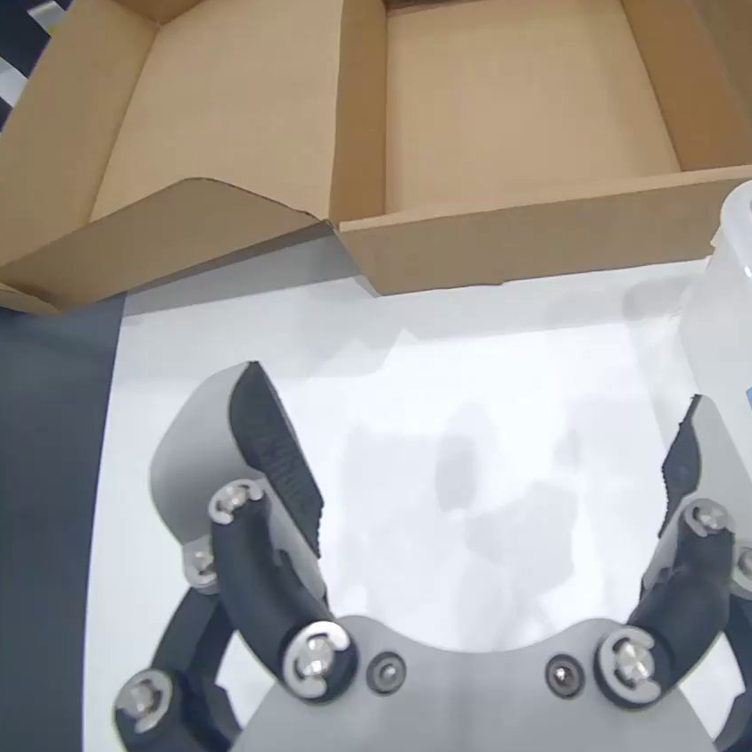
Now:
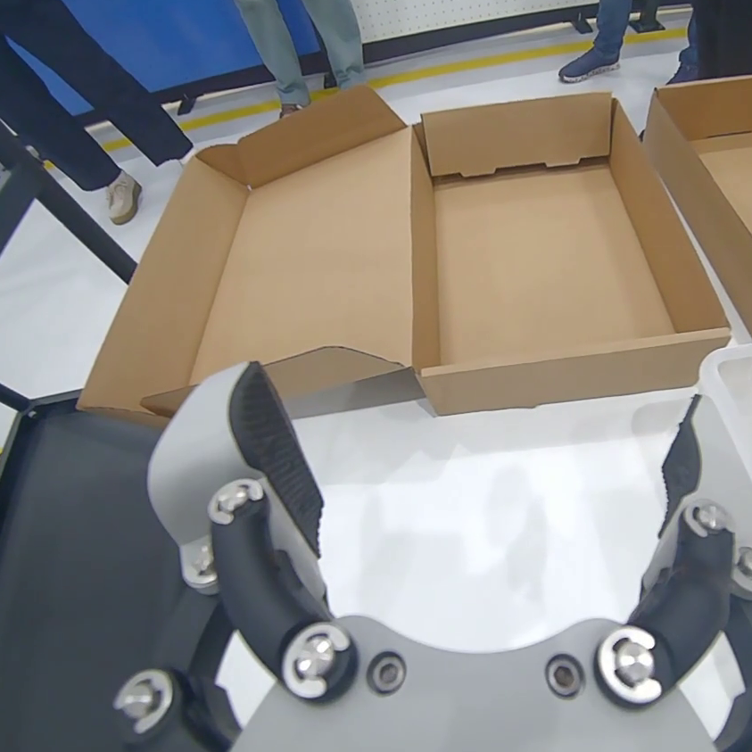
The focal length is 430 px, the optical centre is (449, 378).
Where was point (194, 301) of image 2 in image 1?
[83, 161]
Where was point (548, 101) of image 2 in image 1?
out of view
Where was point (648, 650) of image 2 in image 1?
on the gripper
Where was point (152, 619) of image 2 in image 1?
hidden
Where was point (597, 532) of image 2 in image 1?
[569, 435]
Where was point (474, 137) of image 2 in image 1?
out of view
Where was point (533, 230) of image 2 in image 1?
[515, 63]
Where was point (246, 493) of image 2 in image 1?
on the gripper
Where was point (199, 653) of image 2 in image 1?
on the gripper
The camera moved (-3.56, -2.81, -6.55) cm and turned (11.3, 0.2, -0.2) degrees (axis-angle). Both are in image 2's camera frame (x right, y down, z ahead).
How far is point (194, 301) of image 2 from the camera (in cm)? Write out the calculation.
Match in image 1: (83, 161)
Lens distortion: too large to triangulate
Depth by eye ≈ 38.6 cm
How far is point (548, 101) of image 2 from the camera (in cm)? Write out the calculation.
Match in image 1: out of view, so can't triangulate
Depth by eye ≈ 43.3 cm
